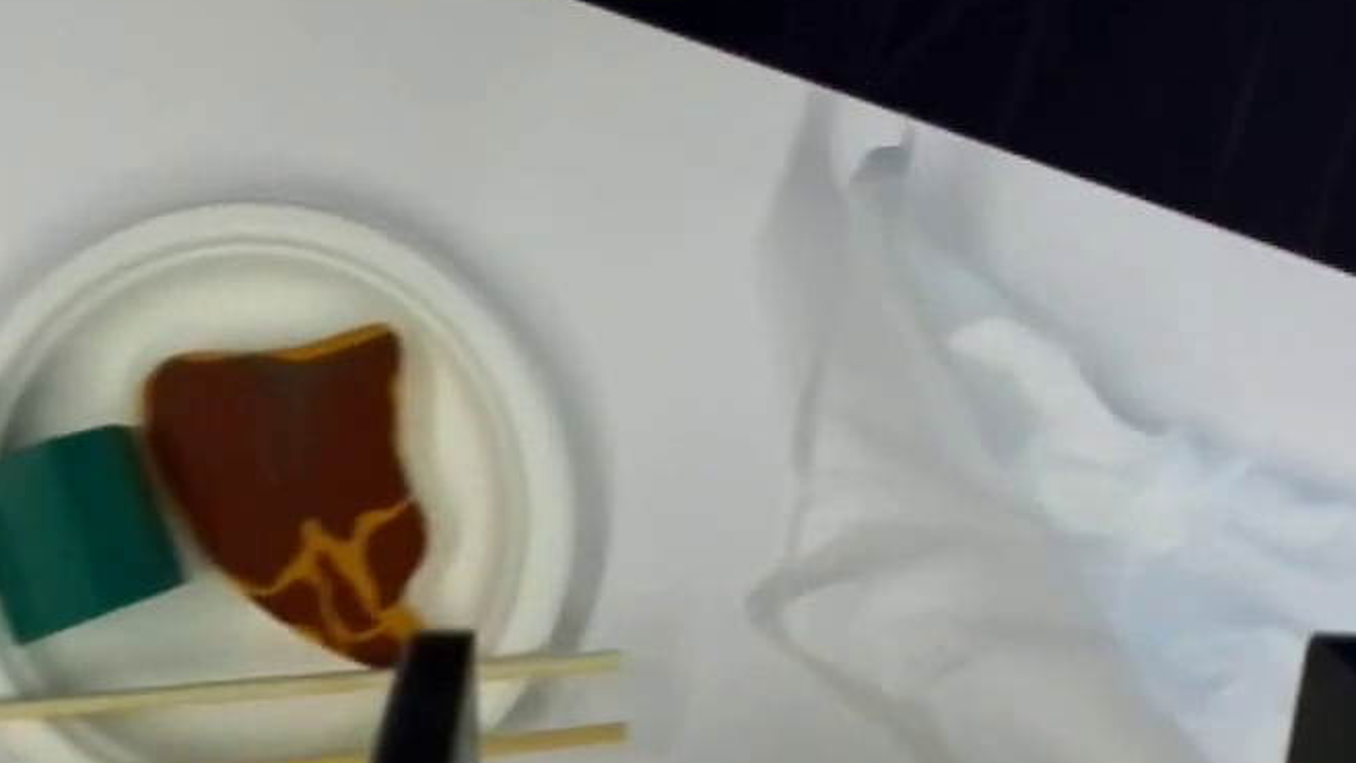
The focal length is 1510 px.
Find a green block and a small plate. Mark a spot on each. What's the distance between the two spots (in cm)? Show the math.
Green block: pixel (71, 537), depth ~ 33.9 cm
Small plate: pixel (520, 495), depth ~ 35.7 cm
Offset across the image ~ 10.0 cm
Depth offset = 35.7 - 33.9 = 1.8 cm
Distance = sqrt(offset across the image**2 + depth offset**2) = sqrt(10.0**2 + 1.8**2) = 10.2 cm
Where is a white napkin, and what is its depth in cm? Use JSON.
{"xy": [998, 576], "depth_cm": 36.5}
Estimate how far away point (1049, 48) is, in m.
1.173
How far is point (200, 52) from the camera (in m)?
0.369
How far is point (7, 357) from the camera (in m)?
0.355
